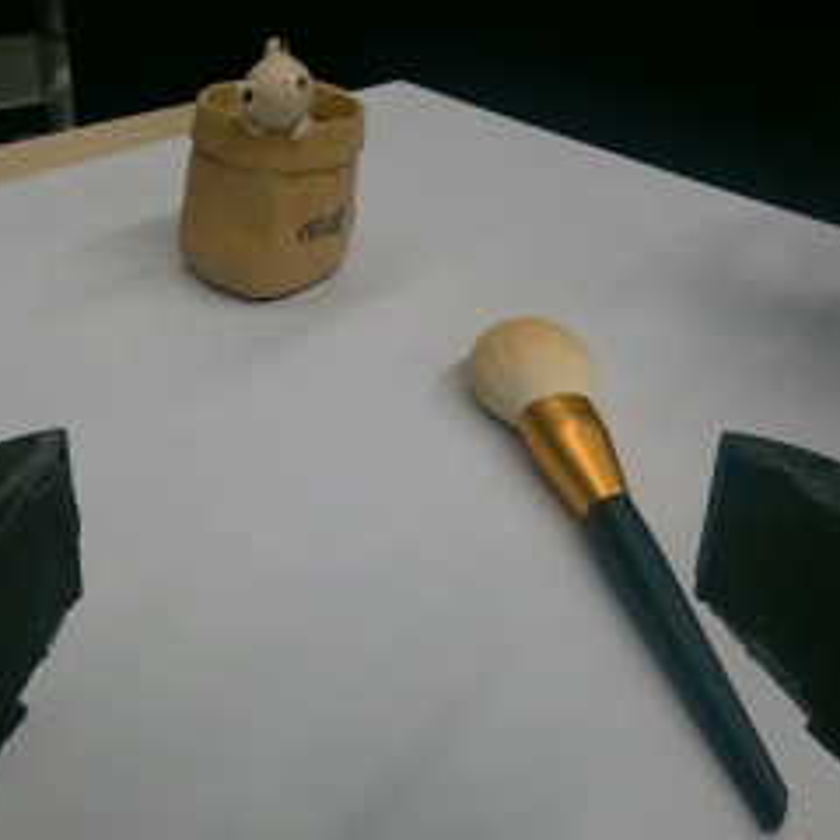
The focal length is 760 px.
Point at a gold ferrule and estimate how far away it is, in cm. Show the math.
Position in the image: (561, 428)
Edges: (539, 468), (608, 434)
Apparent size = sqrt((608 - 539)**2 + (468 - 434)**2) = 77 px
Physical size ~ 2.6 cm
Distance = focal length * physical size / apparent size = 760 * 2.6 / 77 = 25.7 cm
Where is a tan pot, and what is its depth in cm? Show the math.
Position in the image: (267, 194)
Edges: (188, 181), (351, 198)
Apparent size = sqrt((351 - 188)**2 + (198 - 181)**2) = 164 px
Physical size ~ 7.3 cm
Distance = focal length * physical size / apparent size = 760 * 7.3 / 164 = 33.8 cm
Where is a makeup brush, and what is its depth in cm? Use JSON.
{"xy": [530, 358], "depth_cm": 28.2}
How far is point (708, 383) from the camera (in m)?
0.338
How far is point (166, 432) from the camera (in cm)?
27.2
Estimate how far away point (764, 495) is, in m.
0.073
